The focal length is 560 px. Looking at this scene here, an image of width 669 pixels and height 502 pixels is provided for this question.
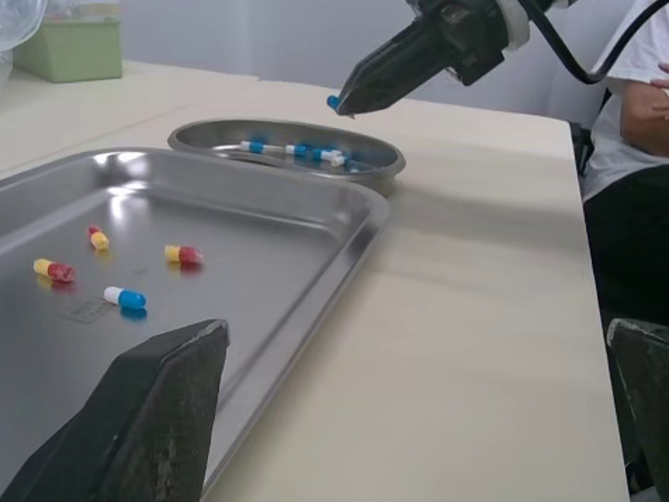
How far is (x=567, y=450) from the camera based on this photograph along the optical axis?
0.613 ft

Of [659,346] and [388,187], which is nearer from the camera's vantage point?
[659,346]

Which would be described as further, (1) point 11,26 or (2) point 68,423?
(1) point 11,26

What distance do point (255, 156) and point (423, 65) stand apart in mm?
173

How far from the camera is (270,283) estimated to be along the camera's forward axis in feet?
0.915

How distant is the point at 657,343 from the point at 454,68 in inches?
10.49

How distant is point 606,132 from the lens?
3.283 feet

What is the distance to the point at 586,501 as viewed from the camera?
167 mm

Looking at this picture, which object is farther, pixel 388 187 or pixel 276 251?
pixel 388 187

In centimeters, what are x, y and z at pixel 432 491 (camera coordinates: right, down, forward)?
(3.1, 7.6, 16.9)

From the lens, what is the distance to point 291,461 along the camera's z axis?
6.95 inches

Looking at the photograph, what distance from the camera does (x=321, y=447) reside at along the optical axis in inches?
7.20

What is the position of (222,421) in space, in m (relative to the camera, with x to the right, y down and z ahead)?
(-0.034, 0.053, 0.171)

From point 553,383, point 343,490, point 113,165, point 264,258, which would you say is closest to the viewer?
point 343,490

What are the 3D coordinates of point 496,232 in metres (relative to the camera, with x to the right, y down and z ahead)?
(0.104, -0.012, 0.349)

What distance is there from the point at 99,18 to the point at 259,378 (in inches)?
25.09

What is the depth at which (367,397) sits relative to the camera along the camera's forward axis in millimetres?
207

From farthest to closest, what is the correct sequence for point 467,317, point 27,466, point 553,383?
point 467,317 > point 553,383 > point 27,466

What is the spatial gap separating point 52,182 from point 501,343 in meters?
0.272

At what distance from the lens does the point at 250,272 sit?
0.948 feet

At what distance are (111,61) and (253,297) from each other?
1.774ft

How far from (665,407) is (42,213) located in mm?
334

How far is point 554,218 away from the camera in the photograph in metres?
0.379
